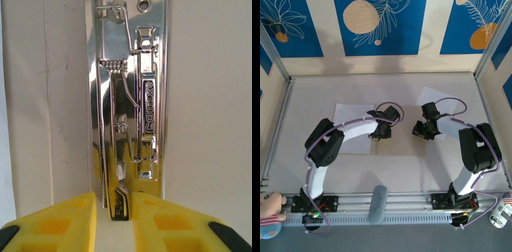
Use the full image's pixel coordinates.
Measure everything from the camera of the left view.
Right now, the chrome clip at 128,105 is 45 millimeters from the gripper tips.
